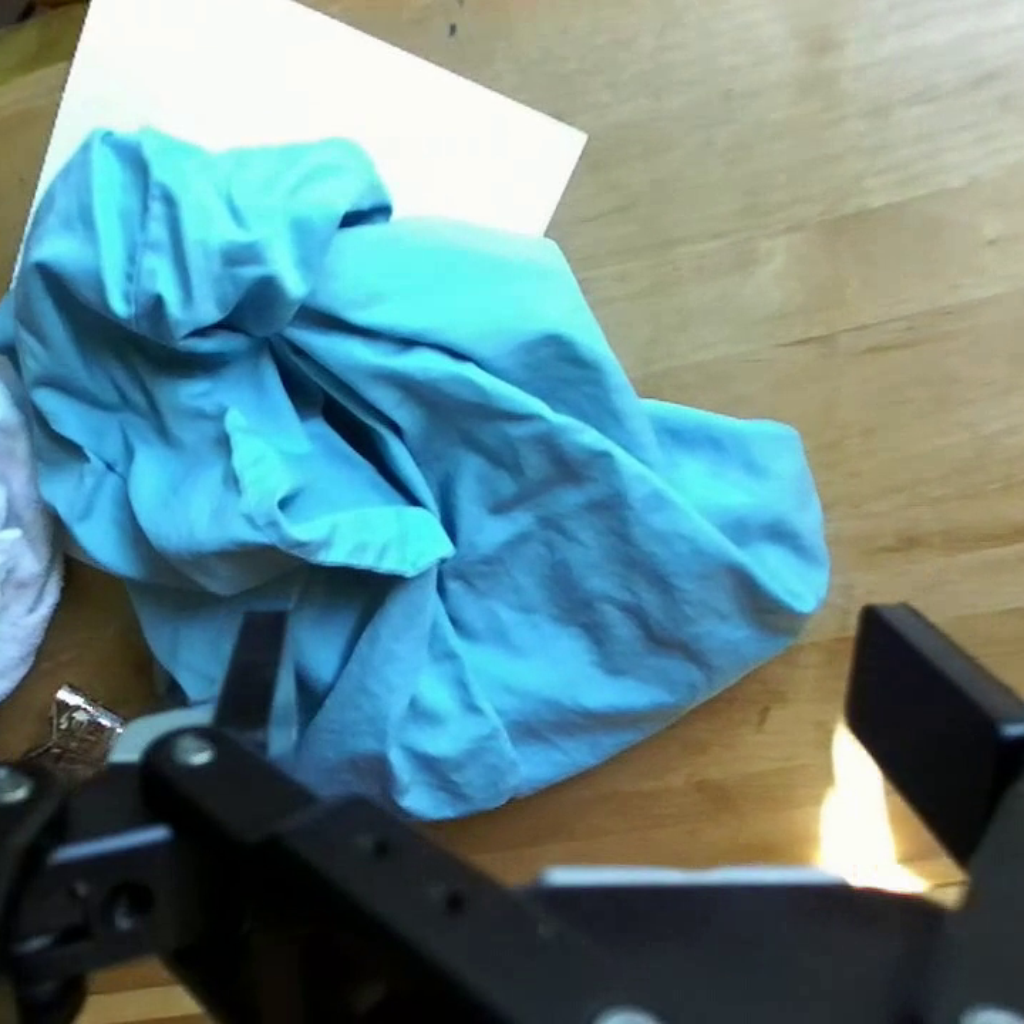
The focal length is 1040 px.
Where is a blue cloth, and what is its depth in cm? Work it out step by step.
Location: (519, 468)
Opposite edges: (34, 212), (682, 713)
Span in the image = √((682 - 34)² + (713 - 212)²) = 819 px
Physical span ≈ 34.3 cm
Depth = focal length × physical span / span in the image = 1040 × 34.3 / 819 = 43.6 cm
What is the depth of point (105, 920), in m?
0.114
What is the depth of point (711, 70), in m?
0.423
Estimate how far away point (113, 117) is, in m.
0.458
